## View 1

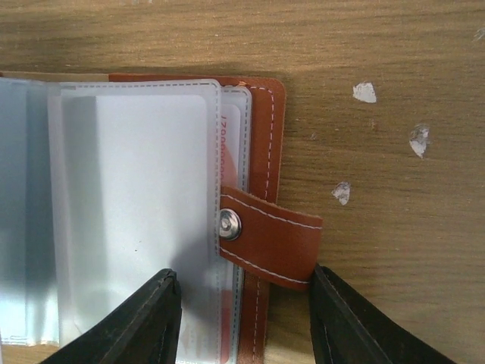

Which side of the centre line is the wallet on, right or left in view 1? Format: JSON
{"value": "left"}

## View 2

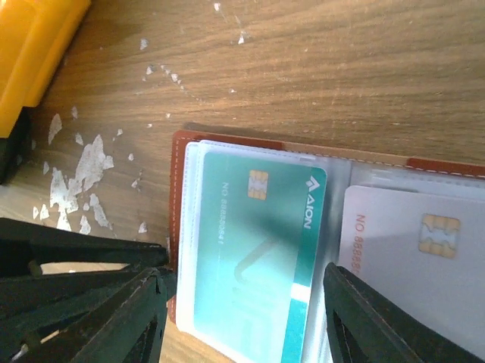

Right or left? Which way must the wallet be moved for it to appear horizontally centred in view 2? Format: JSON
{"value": "left"}

